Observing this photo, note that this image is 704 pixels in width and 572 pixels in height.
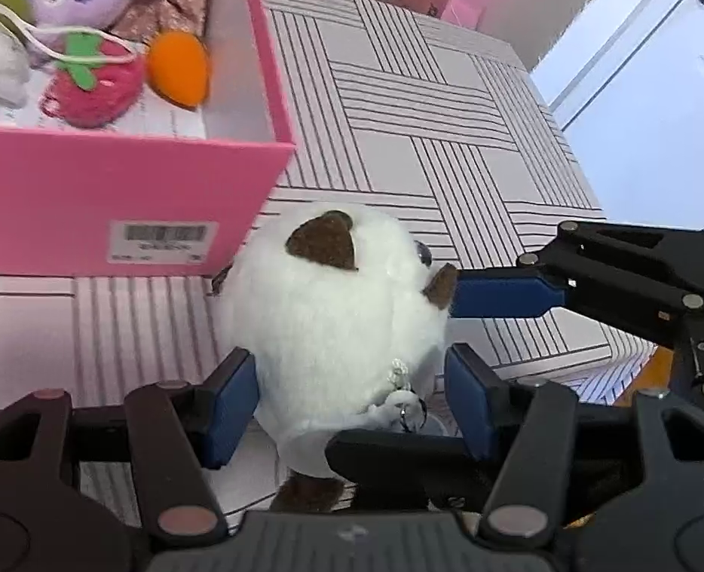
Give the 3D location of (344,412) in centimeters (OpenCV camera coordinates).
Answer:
(-0.2, 3.4, 14.7)

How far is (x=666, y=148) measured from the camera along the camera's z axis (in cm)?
103.1

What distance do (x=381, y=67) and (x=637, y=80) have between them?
617 millimetres

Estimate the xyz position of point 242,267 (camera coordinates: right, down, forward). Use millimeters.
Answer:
(-32, -5, 163)

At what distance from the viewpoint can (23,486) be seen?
62mm

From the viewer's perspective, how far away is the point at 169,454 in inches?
3.17

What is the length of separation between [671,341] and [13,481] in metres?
0.179

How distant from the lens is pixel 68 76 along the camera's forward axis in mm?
281

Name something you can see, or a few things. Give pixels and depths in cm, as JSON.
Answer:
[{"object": "open pink box", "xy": [41, 184], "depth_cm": 19.1}, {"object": "striped tabletop", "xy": [455, 139], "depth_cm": 46.6}, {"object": "round white plush toy", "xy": [335, 319], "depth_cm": 15.1}, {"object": "strawberry", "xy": [90, 93], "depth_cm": 28.3}, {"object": "orange carrot", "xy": [180, 68], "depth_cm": 32.7}]

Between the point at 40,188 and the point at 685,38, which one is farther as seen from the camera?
the point at 685,38

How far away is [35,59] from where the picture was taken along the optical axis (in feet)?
0.978

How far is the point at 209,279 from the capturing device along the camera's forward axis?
301 millimetres

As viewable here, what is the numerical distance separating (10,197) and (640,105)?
1011mm

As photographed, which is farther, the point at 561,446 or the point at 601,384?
the point at 601,384

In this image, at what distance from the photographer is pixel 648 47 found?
30.27 inches

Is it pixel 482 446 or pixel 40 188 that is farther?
pixel 40 188

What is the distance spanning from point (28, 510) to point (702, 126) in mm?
1256

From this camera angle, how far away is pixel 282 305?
0.503 ft
